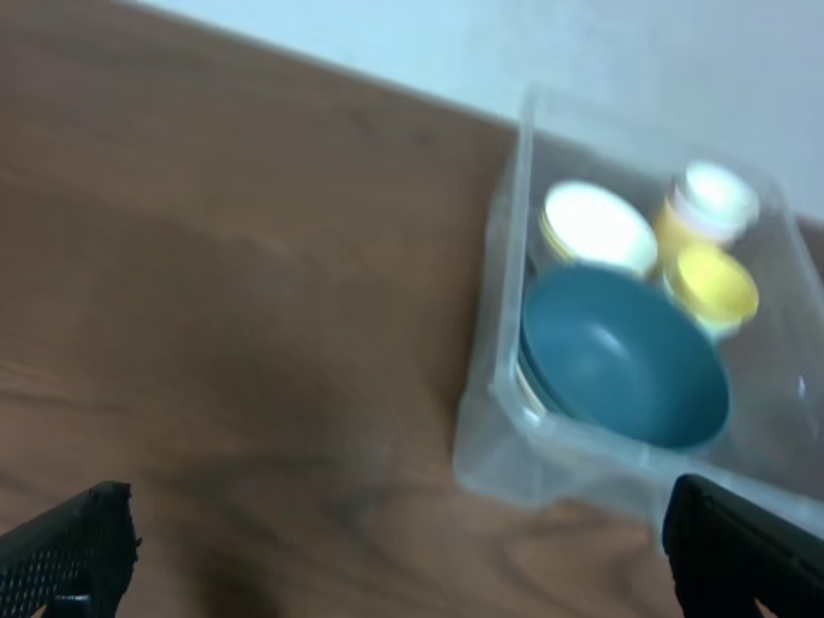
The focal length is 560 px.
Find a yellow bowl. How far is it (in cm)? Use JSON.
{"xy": [714, 285], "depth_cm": 47.1}
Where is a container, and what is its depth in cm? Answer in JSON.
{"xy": [802, 455], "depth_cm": 39.9}
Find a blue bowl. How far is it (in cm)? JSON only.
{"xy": [622, 361], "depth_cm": 47.1}
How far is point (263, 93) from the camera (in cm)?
64.7
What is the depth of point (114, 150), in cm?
53.1
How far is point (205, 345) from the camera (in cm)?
42.8
